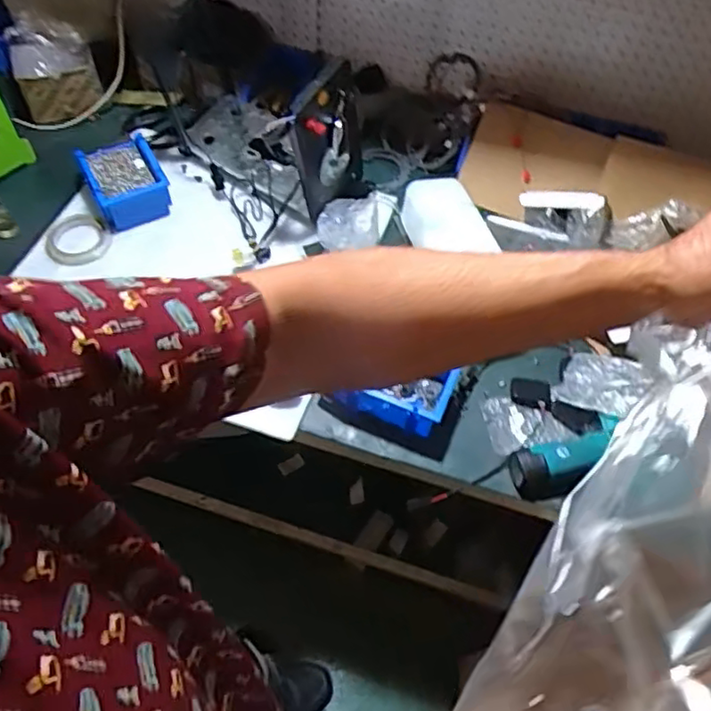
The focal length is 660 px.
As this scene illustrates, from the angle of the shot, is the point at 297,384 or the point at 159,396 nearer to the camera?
the point at 159,396

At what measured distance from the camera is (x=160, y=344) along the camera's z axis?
0.30m

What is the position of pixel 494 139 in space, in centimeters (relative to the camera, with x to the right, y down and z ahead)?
(24.2, -37.8, 115.2)

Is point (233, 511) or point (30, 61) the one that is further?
point (233, 511)

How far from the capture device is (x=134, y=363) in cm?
28.9

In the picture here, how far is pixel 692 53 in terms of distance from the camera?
108.3cm

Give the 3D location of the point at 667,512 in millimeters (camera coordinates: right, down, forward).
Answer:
(174, 88, 367)

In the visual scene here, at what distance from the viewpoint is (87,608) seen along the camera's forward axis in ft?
0.89

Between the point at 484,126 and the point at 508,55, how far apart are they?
0.14 meters

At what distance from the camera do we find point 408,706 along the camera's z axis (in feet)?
4.44

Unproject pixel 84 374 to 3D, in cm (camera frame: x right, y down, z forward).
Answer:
(-11.0, 0.8, 26.9)

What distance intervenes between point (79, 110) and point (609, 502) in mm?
1106

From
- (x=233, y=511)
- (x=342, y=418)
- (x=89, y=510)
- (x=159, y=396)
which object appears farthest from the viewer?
(x=233, y=511)

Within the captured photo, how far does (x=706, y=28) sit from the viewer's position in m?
1.05

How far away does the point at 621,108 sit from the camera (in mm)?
1188

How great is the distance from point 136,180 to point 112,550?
87.7 centimetres

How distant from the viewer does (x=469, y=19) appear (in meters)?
1.14

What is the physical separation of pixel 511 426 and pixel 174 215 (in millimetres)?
641

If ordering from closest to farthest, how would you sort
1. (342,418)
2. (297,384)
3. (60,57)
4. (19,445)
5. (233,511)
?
1. (19,445)
2. (297,384)
3. (342,418)
4. (60,57)
5. (233,511)

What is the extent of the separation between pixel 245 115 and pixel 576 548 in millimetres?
950

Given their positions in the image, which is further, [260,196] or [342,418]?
[260,196]

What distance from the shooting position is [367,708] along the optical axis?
1369mm

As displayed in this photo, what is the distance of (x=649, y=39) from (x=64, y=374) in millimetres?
1122
